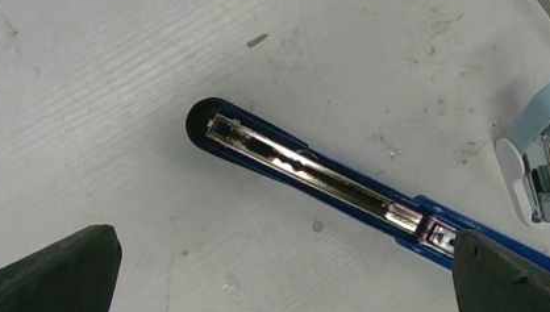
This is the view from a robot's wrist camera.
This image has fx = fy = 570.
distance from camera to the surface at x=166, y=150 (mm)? 315mm.
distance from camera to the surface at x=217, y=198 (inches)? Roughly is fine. 13in.
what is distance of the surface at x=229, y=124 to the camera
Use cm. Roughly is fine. 29cm.
